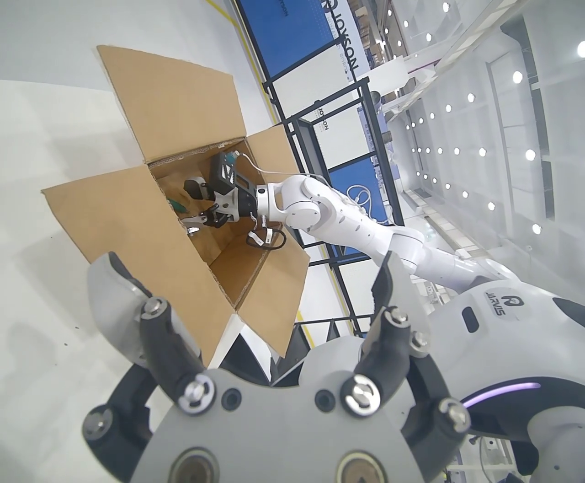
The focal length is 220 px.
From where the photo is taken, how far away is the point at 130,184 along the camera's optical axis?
0.211 meters

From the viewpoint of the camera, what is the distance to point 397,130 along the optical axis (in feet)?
17.929

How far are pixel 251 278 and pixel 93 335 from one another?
0.241 metres

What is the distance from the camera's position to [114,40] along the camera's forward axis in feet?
3.641

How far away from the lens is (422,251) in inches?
20.70

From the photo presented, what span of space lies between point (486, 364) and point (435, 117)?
6.456 meters

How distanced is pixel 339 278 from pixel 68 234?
359.0cm

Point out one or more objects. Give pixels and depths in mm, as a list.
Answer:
- box [182, 95]: 296 mm

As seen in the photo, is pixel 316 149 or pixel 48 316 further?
pixel 316 149

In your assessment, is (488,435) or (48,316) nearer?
(48,316)

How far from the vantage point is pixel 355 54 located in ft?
8.706

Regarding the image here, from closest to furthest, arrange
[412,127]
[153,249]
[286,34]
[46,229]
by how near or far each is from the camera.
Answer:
[153,249] < [46,229] < [286,34] < [412,127]

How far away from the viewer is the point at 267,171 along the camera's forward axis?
533 millimetres

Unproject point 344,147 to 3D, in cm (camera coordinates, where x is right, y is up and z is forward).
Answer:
(87.2, 131.3, 292.0)

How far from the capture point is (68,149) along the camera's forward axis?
1.007 feet

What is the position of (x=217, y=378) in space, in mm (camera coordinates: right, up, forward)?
(-18, -38, 62)

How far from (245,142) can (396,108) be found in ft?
20.483

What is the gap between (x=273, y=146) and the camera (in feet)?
1.778
